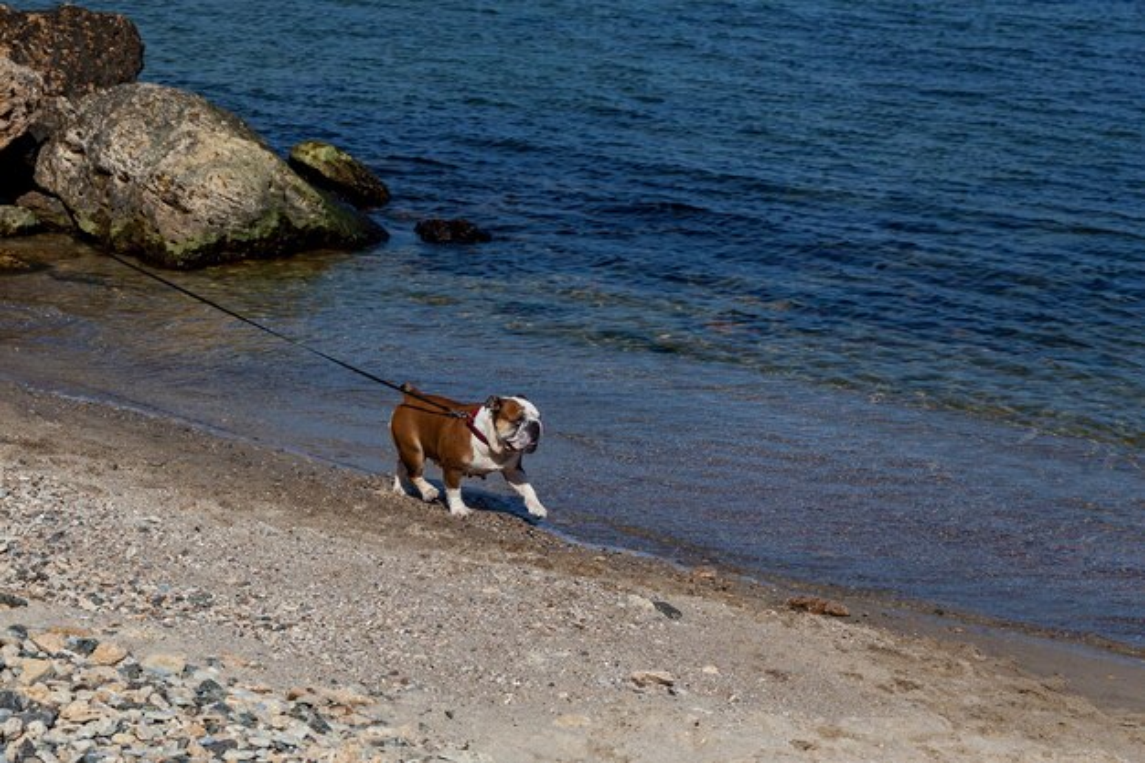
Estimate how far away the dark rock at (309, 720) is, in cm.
764.1
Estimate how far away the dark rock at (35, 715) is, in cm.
706.1
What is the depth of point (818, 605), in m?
10.766
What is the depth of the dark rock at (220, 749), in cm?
707.8
